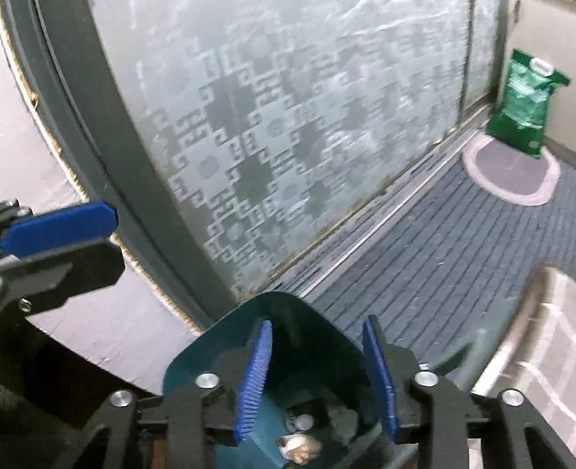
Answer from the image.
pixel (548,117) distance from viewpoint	815 millimetres
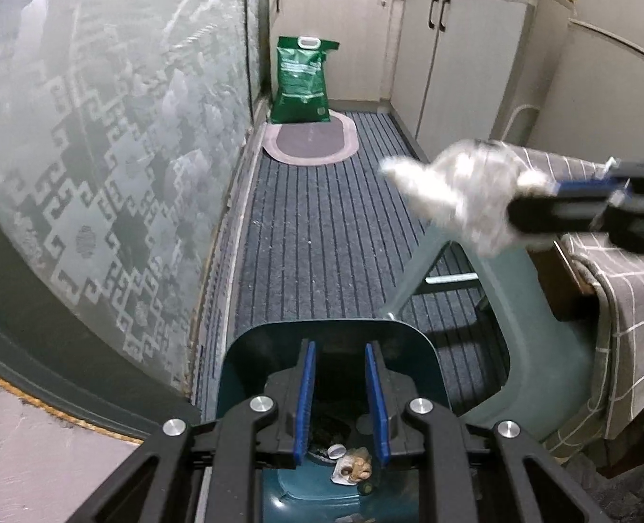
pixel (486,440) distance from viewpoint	61 millimetres
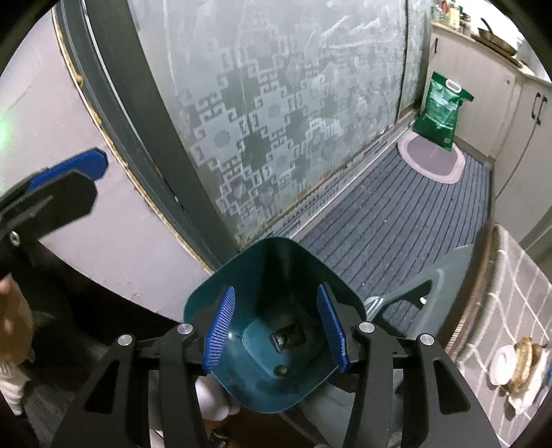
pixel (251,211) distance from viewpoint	455 millimetres
